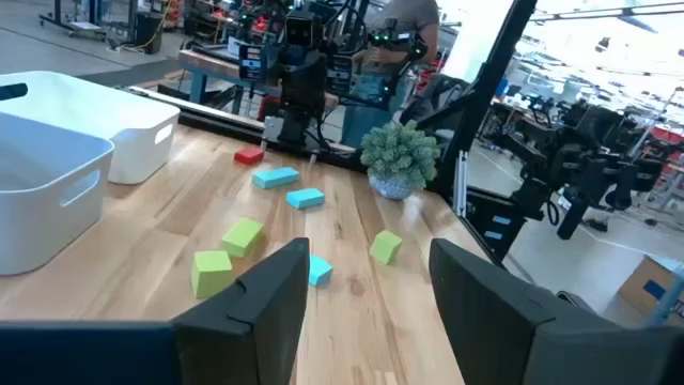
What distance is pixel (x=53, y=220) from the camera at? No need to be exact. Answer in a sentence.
The distance between the lens and pixel (x=53, y=220) is 11 inches.
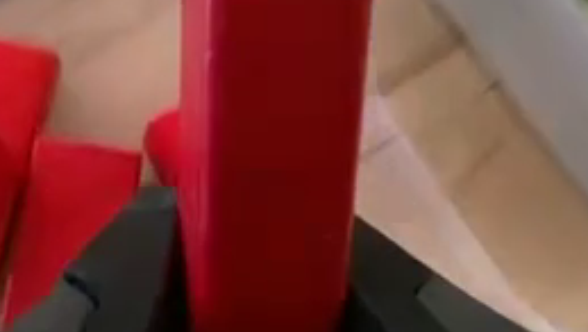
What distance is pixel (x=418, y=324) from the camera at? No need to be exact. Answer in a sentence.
The distance between the lens and pixel (x=418, y=324) is 3 inches.
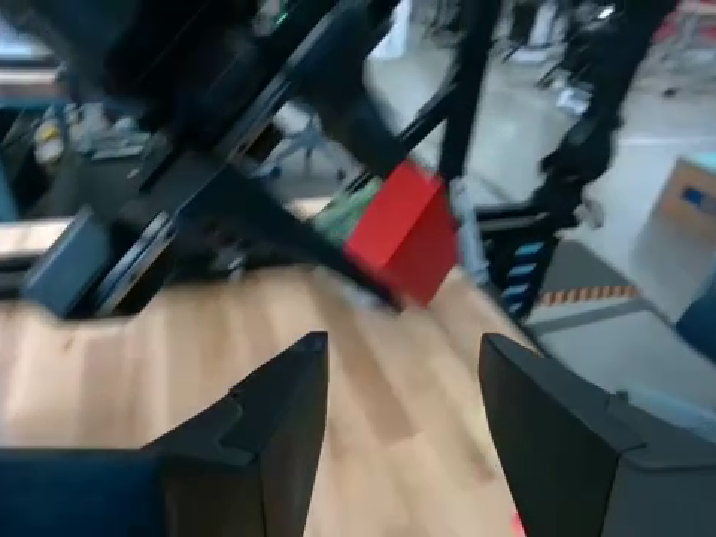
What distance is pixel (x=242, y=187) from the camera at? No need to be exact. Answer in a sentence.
The distance between the lens and pixel (x=242, y=187) is 6 inches.
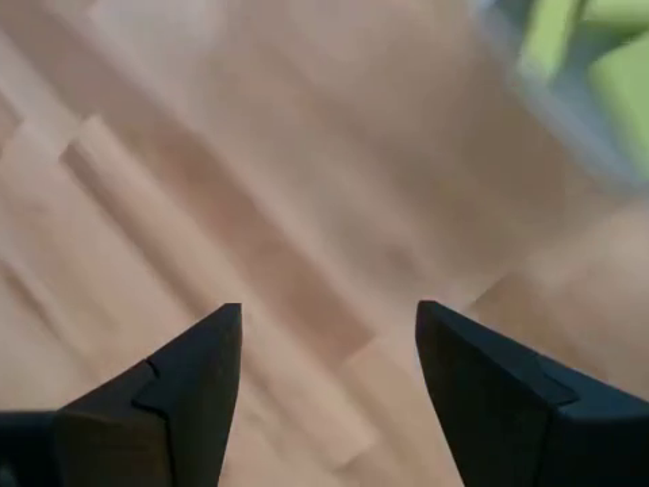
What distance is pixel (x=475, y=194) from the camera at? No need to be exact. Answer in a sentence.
The distance between the lens and pixel (x=475, y=194) is 10 inches.
